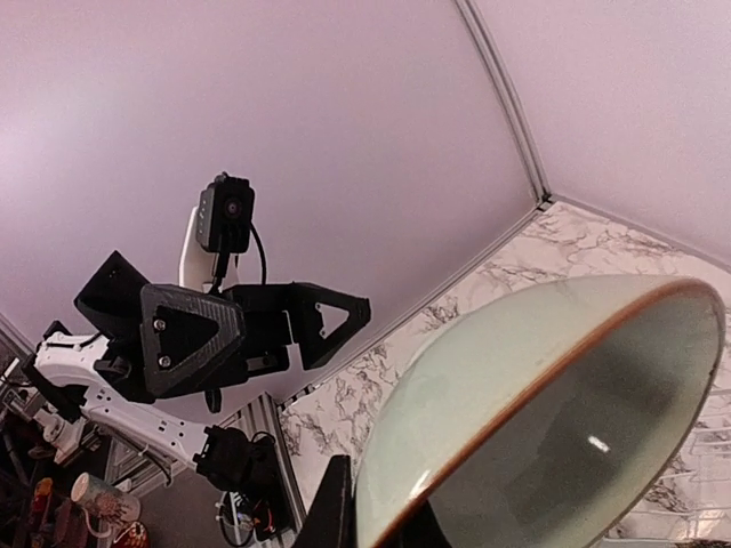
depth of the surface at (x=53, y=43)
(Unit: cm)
40.1 cm
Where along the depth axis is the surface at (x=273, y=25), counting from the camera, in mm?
512 mm
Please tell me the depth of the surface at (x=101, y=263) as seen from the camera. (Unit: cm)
55.1 cm
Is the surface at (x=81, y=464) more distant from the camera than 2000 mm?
no
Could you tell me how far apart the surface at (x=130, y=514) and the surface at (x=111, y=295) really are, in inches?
27.2 in
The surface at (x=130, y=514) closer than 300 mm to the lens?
no
